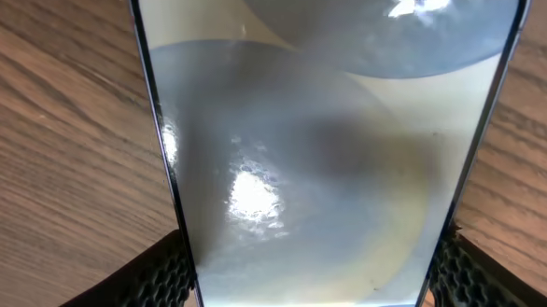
The phone @ (327, 130) is the target. How far do I shift sideways and vertically to align? A rough figure will do. Answer in a sentence. Answer: In its own frame, the gripper should go toward the phone @ (327, 130) by 1 cm right and 4 cm up.
